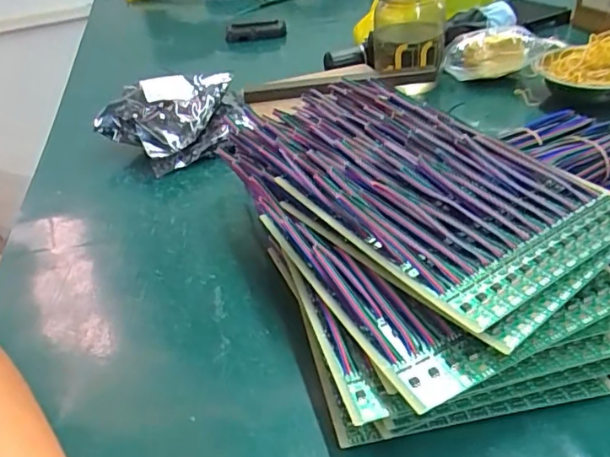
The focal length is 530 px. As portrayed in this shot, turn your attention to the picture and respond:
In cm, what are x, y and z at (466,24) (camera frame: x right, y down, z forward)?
(21.3, -27.0, 70.7)

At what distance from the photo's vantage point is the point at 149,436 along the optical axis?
0.308 m

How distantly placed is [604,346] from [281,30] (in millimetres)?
709

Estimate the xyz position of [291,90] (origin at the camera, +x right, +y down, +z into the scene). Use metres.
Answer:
(-0.016, -0.162, 0.623)

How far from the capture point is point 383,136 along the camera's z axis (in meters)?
0.414

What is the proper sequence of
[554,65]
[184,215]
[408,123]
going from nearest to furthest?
1. [408,123]
2. [184,215]
3. [554,65]

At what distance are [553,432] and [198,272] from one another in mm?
268

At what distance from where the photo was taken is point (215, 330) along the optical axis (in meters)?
0.377

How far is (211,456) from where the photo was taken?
0.296m

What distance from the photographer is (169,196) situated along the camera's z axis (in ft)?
1.748

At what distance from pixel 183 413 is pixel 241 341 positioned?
0.063 meters

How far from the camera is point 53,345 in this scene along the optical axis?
1.213 feet

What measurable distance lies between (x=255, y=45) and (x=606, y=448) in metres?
0.792

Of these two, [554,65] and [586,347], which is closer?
[586,347]

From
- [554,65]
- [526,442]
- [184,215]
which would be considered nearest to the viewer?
[526,442]

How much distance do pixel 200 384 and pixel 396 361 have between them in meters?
0.130

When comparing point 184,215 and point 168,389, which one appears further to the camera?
point 184,215

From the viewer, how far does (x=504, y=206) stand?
347 mm

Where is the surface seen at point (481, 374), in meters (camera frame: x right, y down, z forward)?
(0.091, 0.075, 0.275)

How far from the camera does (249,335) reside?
1.214 ft

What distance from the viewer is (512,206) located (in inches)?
13.78

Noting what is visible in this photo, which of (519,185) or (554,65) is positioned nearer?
(519,185)

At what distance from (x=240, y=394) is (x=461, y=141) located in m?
0.236
